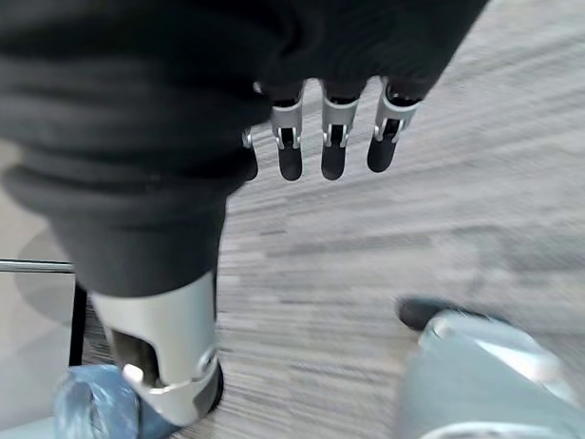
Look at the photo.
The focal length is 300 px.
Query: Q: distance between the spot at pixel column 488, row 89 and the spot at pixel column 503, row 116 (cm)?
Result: Roughly 5.8 centimeters.
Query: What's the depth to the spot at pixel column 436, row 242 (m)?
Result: Roughly 0.571 meters.
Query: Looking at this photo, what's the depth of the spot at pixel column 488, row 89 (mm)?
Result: Roughly 562 millimeters.
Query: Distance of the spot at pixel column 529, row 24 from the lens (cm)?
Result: Roughly 54.2 centimeters.
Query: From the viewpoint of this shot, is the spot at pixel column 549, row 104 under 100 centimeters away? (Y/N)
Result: Y.
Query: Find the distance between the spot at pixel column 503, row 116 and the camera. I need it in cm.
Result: Roughly 54.4 centimeters.
